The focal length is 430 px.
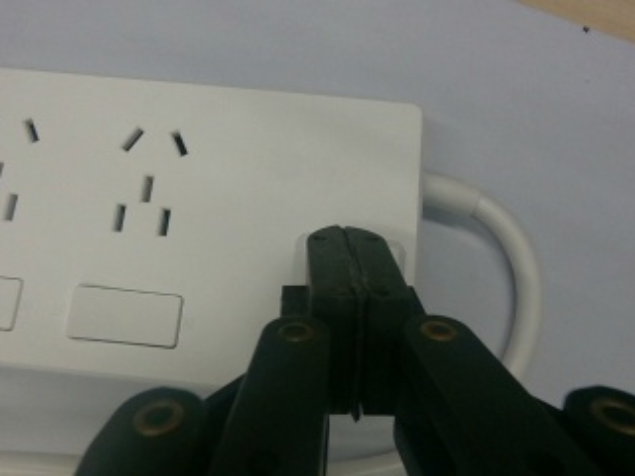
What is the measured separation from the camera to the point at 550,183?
0.145 m

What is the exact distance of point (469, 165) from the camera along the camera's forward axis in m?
0.147

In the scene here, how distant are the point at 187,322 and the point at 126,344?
17 millimetres

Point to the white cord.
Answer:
(524, 274)

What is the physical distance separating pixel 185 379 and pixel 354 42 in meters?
0.127

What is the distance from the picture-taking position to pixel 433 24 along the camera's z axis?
15.8cm

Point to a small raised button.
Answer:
(395, 246)

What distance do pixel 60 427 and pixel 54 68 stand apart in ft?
0.407

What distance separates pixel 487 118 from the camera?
15.0 centimetres

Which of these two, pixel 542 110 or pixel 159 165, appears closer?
pixel 159 165

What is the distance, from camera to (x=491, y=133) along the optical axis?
14.9 cm

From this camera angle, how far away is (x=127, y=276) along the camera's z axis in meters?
0.115

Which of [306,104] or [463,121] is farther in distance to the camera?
[463,121]

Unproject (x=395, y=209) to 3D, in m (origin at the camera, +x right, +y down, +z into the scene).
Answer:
(0.021, -0.008, 0.119)

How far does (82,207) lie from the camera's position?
0.389 ft

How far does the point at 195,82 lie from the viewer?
0.153 metres

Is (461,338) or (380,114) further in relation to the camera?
(380,114)

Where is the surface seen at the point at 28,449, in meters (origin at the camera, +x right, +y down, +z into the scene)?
(-0.087, 0.064, 0.127)
